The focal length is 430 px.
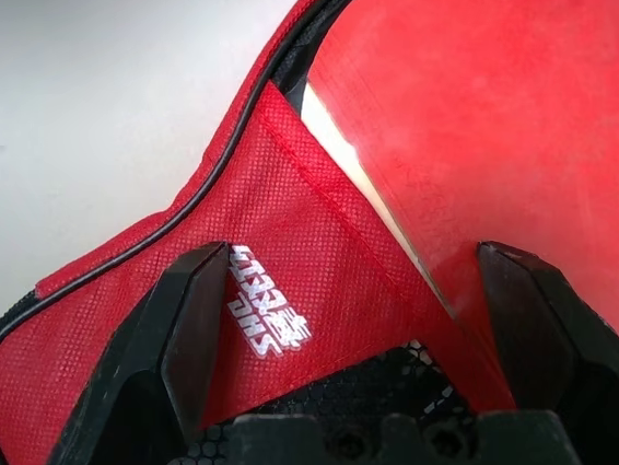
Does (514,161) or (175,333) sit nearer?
(175,333)

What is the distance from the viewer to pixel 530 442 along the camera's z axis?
0.196 feet

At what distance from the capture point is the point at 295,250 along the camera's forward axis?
133 mm

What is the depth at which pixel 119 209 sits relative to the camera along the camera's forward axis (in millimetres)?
146

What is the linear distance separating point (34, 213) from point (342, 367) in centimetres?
11.6

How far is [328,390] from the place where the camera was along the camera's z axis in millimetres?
127

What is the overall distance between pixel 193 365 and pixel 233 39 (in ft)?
0.369

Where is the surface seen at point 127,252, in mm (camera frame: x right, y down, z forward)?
(-57, 6, 136)

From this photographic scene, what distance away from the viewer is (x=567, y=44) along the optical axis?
5.41 inches

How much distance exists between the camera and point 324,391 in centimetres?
12.7

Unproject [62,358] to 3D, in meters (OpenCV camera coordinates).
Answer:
(-0.074, 0.038, 0.130)

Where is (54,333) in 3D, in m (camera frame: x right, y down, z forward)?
(-0.078, 0.031, 0.132)

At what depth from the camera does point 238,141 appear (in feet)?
0.458

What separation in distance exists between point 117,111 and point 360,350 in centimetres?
11.5

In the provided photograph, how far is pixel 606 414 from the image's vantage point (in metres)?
0.075

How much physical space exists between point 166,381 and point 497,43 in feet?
0.459

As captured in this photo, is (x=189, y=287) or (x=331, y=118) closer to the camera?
(x=189, y=287)

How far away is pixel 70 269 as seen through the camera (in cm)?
13.6

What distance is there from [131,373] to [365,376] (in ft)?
0.237

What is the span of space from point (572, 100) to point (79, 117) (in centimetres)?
16.5

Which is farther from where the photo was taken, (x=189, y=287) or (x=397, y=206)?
(x=397, y=206)
